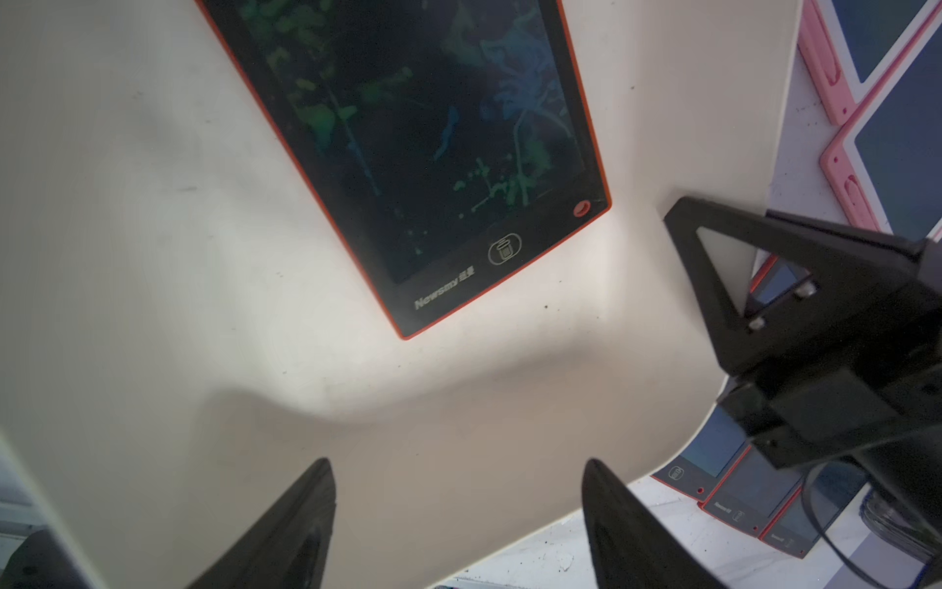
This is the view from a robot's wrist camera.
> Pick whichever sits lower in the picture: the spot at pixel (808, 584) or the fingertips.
In the picture, the spot at pixel (808, 584) appears lower than the fingertips.
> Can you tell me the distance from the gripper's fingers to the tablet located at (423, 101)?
I'd put it at 5.4 in.
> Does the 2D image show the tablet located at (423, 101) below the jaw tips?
No.
